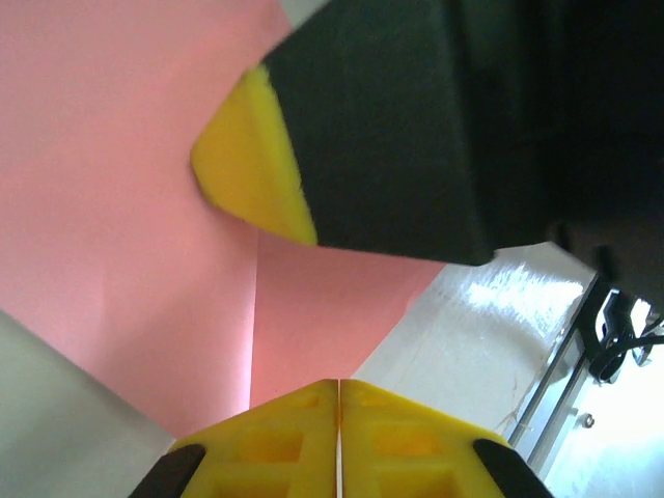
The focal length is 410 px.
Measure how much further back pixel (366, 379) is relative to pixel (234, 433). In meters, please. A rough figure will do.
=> 0.08
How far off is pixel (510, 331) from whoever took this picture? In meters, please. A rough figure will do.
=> 0.21
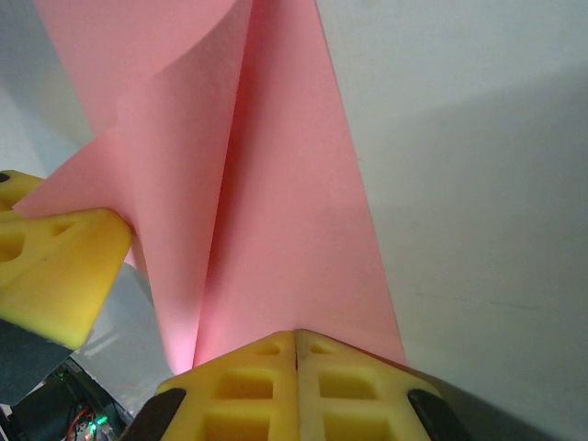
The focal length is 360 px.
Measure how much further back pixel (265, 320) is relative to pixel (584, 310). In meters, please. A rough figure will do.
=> 0.05
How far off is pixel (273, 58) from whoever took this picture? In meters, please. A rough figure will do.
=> 0.06
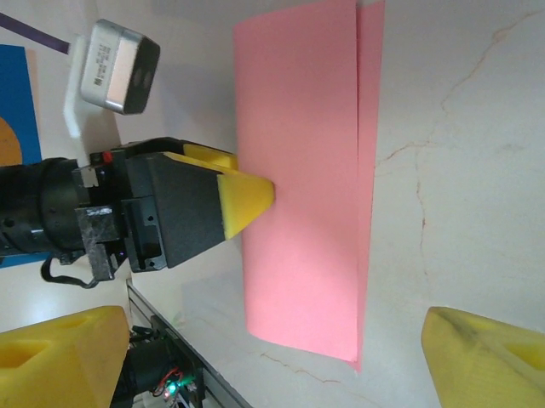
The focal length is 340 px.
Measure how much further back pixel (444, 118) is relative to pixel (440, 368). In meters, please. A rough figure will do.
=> 0.05
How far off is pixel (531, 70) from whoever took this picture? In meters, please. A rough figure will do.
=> 0.11
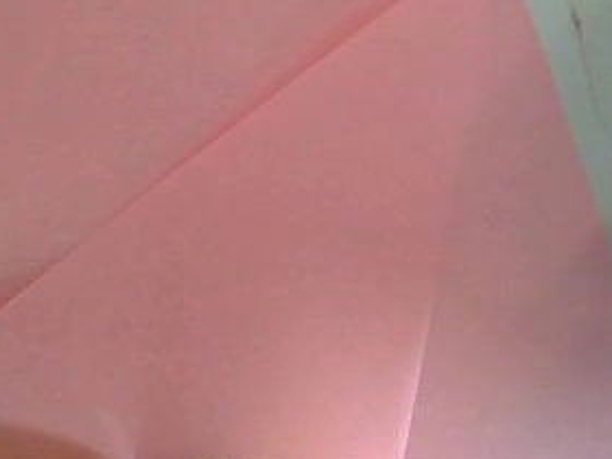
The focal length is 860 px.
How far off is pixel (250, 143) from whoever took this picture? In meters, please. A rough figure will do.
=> 0.10
